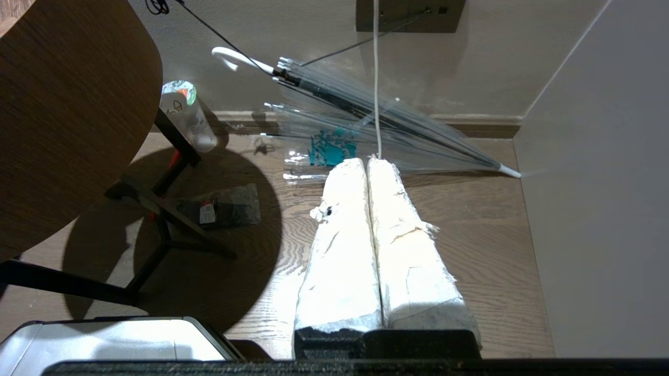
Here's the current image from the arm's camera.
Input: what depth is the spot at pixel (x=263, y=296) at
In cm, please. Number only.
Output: 72.1
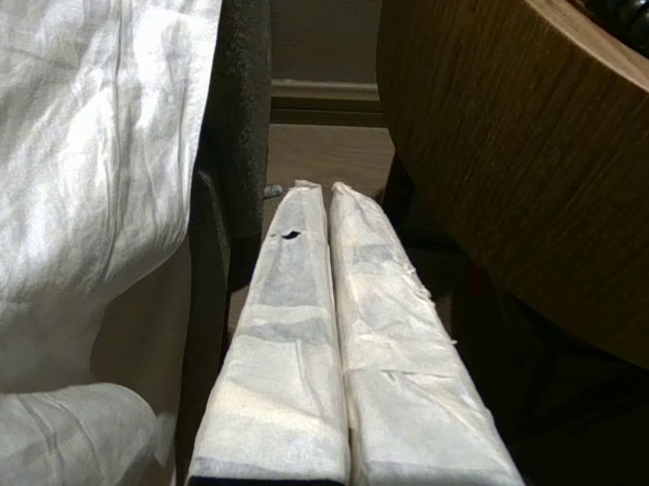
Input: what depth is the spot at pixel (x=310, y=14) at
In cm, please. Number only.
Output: 84.0
